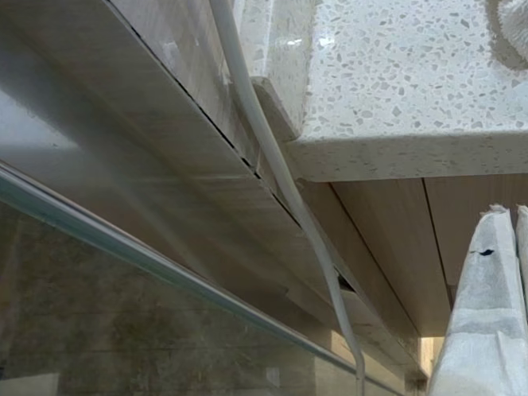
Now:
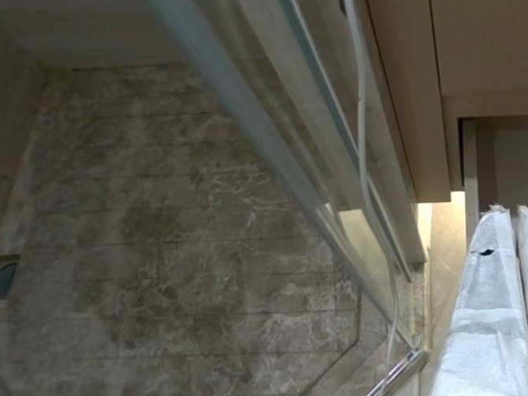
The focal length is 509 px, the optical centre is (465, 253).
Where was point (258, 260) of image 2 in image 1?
[255, 371]
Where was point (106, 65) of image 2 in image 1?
hidden
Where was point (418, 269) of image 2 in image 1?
[423, 385]
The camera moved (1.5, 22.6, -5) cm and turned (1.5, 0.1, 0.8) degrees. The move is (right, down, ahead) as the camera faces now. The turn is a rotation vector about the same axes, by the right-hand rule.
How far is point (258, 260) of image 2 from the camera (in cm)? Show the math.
Match in image 1: (255, 371)
Lens distortion: small
Corrected for the turn = (255, 371) rotated by (-1.5, -0.1, -0.8) degrees = (254, 388)
Disparity in y = 388 - 260 = 128 px
Pixels from centre = 388 - 253 = 135 px
Depth = (focal length · move down - pixels from centre · move ahead) / disparity = (509 · 22.6 - 135 · (-5)) / 128 = (11503.4 - (-675)) / 128 = 12178.4 / 128 = 95.1 cm
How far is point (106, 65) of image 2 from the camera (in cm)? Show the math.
Match in image 1: hidden, so can't triangulate
Depth by eye ≈ 107.9 cm
